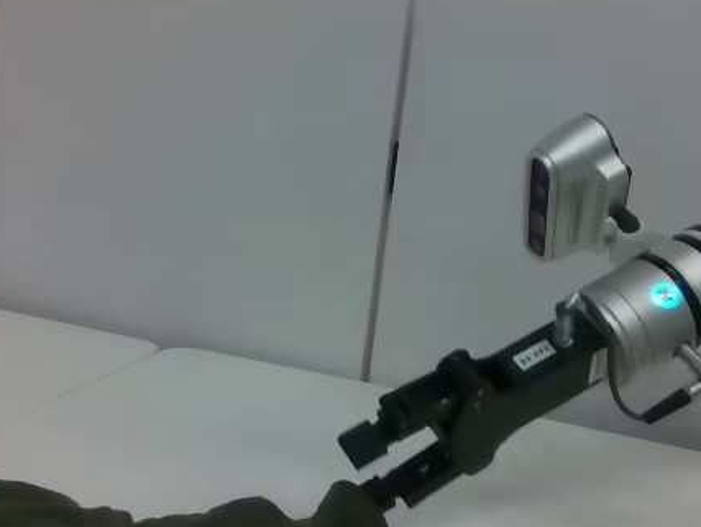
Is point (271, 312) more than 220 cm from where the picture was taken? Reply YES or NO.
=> NO
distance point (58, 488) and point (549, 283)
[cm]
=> 41.9
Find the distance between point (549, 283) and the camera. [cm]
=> 80.2
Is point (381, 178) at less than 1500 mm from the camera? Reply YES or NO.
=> YES
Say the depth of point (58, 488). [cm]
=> 56.1
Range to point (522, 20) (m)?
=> 0.775
